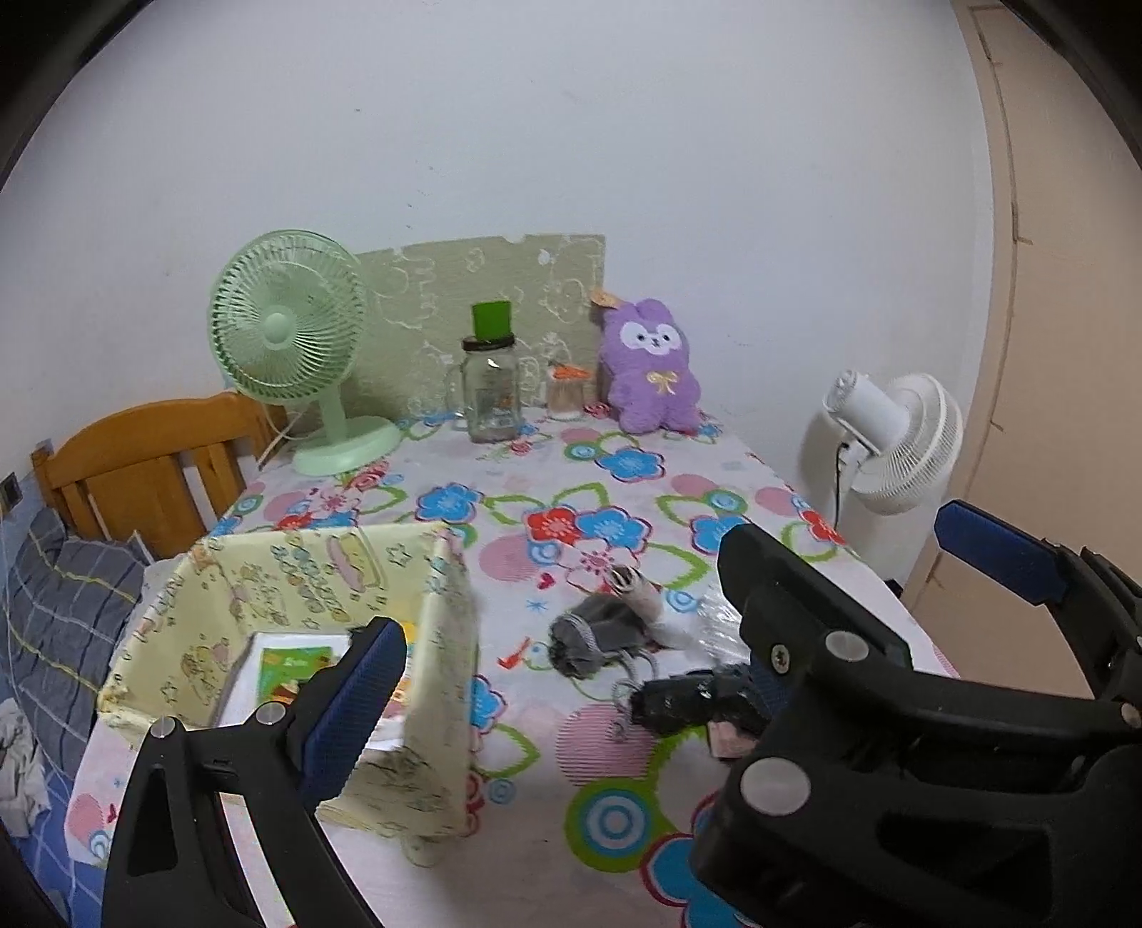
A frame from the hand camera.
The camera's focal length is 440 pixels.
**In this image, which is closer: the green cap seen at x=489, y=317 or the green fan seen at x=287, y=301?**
The green fan is closer to the camera.

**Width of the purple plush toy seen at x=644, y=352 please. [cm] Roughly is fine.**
It measures about 12 centimeters.

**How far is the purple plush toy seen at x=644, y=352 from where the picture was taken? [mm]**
The camera is 598 millimeters from the purple plush toy seen at x=644, y=352.

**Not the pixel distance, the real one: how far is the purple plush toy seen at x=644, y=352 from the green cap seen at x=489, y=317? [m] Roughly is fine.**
Roughly 0.22 meters.

